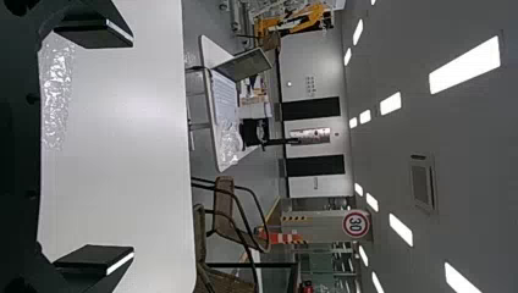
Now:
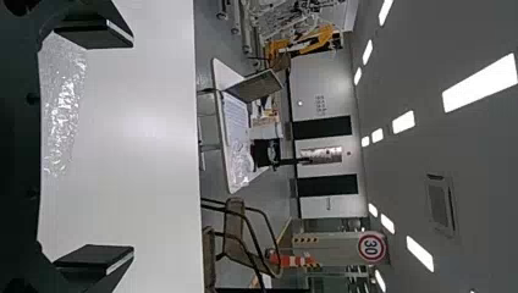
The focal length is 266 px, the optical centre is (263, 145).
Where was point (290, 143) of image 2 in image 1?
[279, 124]
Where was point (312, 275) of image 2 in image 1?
[299, 251]
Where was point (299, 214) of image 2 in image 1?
[288, 193]
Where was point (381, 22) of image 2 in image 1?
[373, 1]
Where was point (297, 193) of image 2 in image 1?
[286, 173]
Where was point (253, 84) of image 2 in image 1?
[242, 63]
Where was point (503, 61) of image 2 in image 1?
[489, 43]
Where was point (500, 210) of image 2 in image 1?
[475, 188]
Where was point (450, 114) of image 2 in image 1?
[436, 95]
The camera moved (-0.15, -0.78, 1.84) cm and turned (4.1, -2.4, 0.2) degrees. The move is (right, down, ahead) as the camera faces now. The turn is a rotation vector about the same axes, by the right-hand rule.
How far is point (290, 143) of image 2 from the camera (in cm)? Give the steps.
In image 1: (279, 124)
Lens distortion: small
Corrected for the turn = (279, 124) rotated by (-4.1, 2.4, -0.2) degrees = (290, 143)
Parallax in x = 290 - 290 = 0 px, too small to triangulate
Depth ~ 915.9 cm
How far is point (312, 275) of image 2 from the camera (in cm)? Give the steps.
In image 1: (299, 251)
Lens distortion: small
Corrected for the turn = (299, 251) rotated by (-4.1, 2.4, -0.2) degrees = (312, 274)
Parallax in y = 274 - 275 = -1 px, too small to triangulate
Depth ~ 939.2 cm
